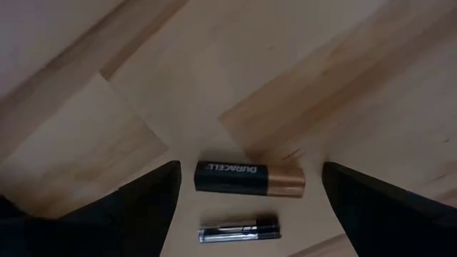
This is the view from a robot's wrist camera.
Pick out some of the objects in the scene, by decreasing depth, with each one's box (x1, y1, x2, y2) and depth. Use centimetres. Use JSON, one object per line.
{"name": "black copper battery", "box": [198, 218, 281, 243], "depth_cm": 11.6}
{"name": "black copper battery", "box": [194, 161, 306, 198], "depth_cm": 10.1}

